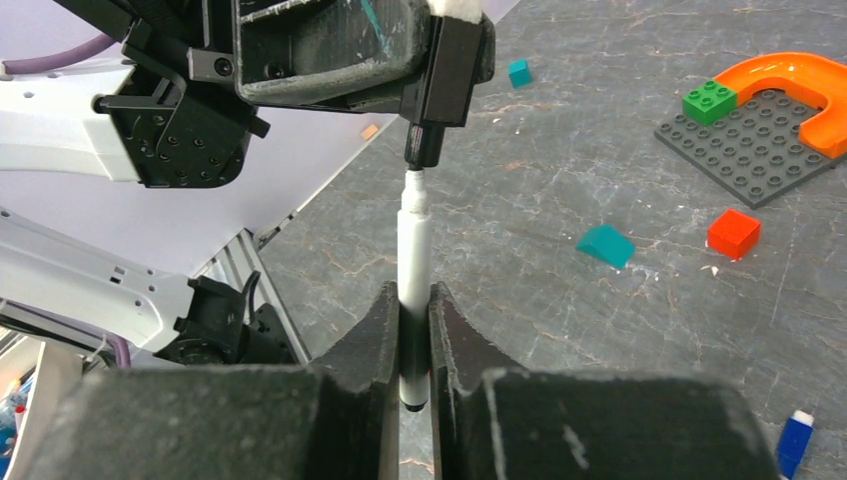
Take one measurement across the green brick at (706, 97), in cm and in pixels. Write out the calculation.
Physical size ≈ 3.6 cm
Edge pixels: (700, 87), (719, 118)
Apparent size = sqrt((719 - 700)^2 + (118 - 87)^2) = 36 px
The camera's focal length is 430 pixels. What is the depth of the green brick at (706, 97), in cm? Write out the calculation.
Distance from the camera = focal length * physical size / apparent size = 430 * 3.6 / 36 = 43.0 cm
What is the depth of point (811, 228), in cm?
32.8
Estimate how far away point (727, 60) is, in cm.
45.3
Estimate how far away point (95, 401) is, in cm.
3.3
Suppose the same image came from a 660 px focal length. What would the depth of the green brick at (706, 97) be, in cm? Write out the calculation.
Distance from the camera = focal length * physical size / apparent size = 660 * 3.6 / 36 = 66.0 cm
